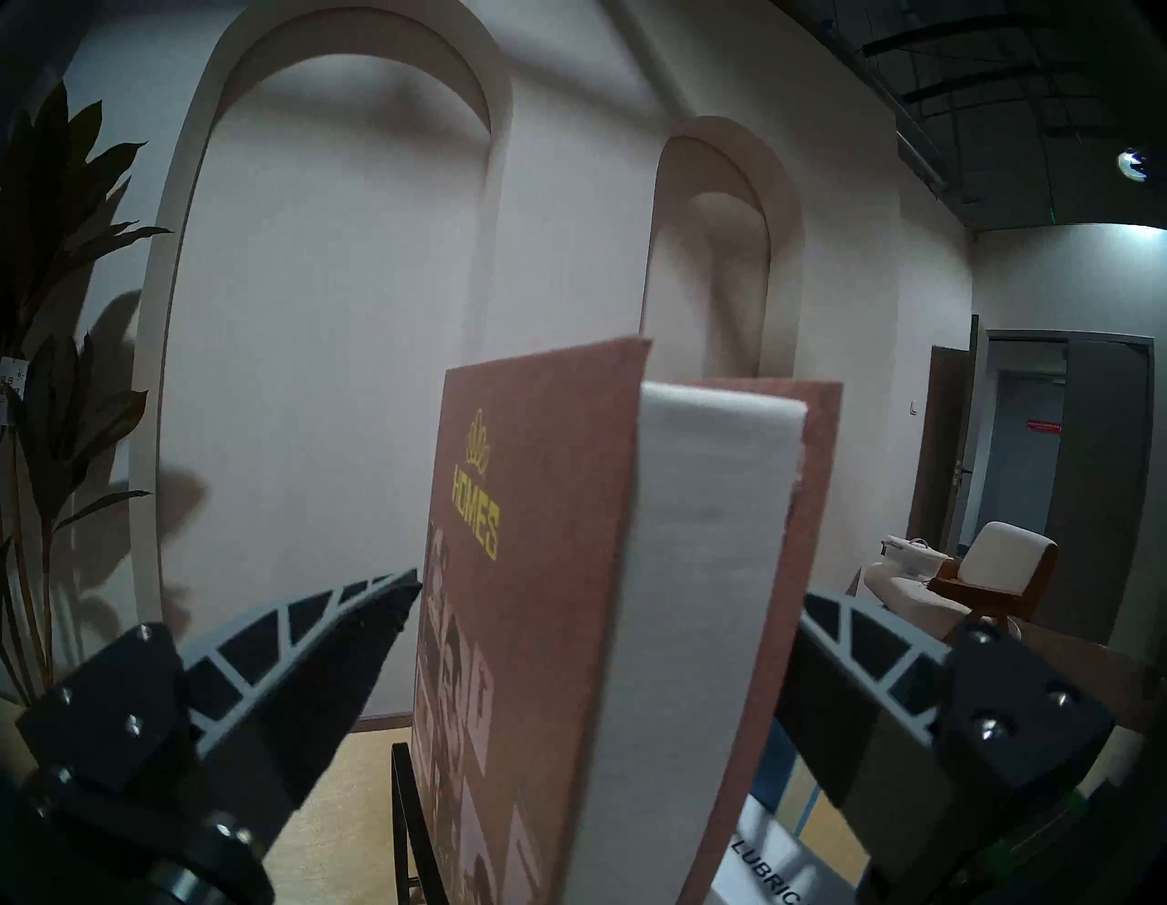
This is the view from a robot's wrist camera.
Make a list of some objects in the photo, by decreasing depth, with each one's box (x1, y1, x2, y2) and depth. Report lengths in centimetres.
dark door: [907, 347, 974, 549], 290.9 cm
dark door: [937, 314, 981, 551], 265.5 cm

